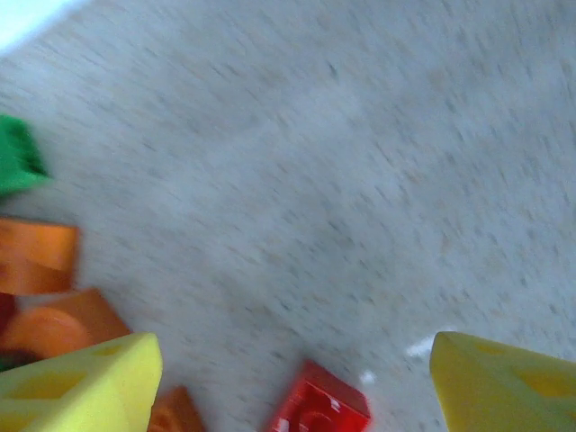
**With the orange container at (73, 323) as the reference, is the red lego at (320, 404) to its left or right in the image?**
Right

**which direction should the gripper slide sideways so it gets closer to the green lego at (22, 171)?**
Left

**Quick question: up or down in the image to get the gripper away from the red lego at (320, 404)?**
Up

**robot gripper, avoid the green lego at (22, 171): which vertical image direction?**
Down

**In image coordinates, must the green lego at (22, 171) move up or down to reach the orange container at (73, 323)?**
Down

